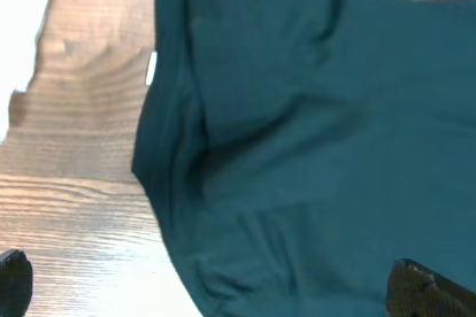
need to line the fingers up with the dark cloth at column 357, row 139, which way, left or right?
a. left
b. right
-> b
What advance is still needed to bring the fingertips level with the dark cloth at column 357, row 139?
a. 24.5 cm
b. 11.3 cm
c. 5.2 cm
-> a
